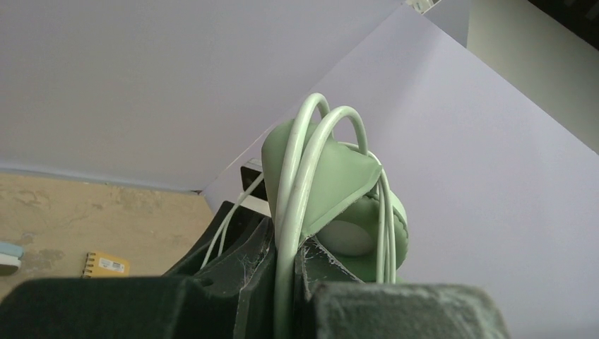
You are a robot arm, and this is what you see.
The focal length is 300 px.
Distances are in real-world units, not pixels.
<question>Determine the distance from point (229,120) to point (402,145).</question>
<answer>19.8 inches</answer>
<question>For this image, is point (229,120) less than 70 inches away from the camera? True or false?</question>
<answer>true</answer>
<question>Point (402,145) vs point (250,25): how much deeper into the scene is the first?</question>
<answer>7.9 inches</answer>
